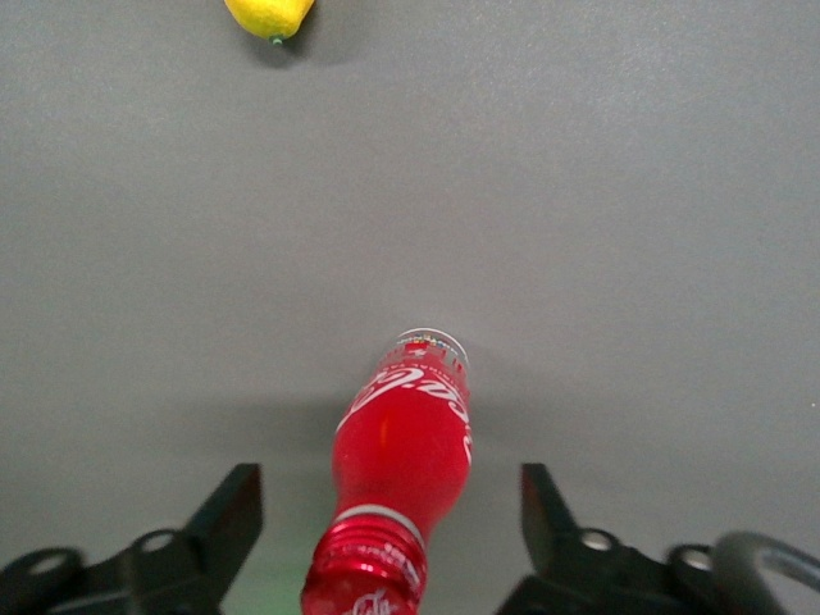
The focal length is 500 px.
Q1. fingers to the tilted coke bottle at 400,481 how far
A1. Roughly 15 mm

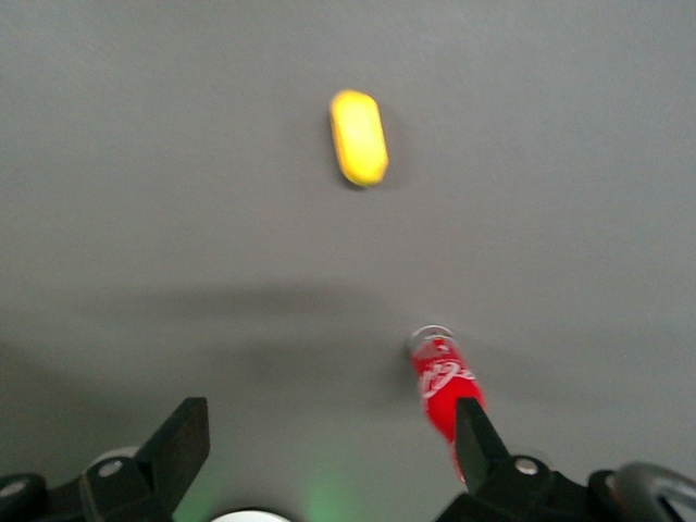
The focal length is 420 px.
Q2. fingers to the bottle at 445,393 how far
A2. Roughly 205 mm

